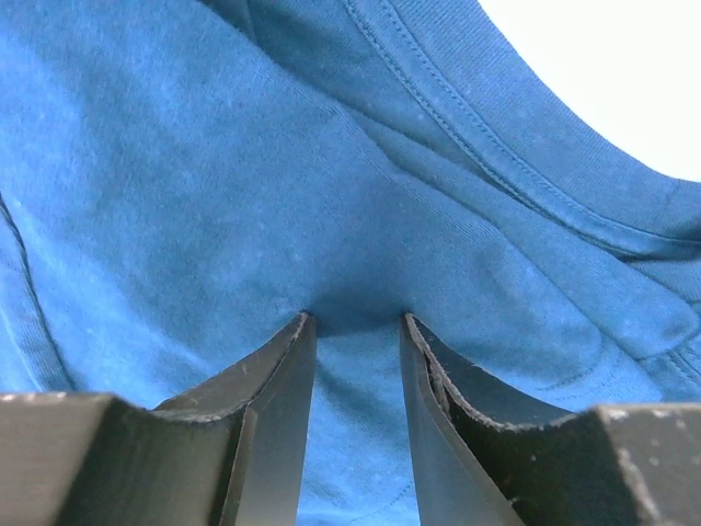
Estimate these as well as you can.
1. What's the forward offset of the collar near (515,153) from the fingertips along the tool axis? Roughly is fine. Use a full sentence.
Only counting the approach direction, the collar near (515,153) is forward of the fingertip plane by 2 cm.
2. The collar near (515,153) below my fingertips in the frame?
No.
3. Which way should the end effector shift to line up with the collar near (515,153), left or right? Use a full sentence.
With respect to the fingers, the collar near (515,153) is located on the right.
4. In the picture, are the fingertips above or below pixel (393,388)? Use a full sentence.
The fingertips appear above pixel (393,388) in the picture.
